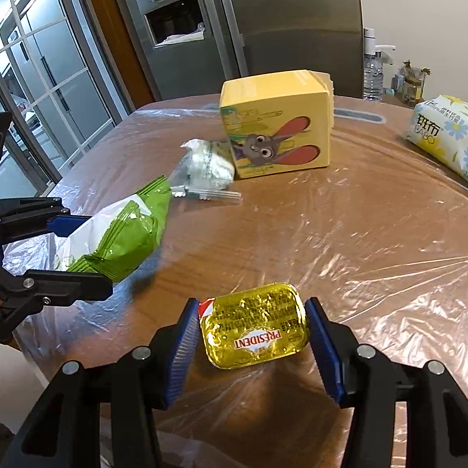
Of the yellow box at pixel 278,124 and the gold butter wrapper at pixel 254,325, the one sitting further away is the yellow box.
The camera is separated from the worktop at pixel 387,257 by 15 centimeters.
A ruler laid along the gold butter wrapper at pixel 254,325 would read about 5 centimeters.
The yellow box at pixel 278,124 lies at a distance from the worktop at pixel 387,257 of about 13 centimeters.
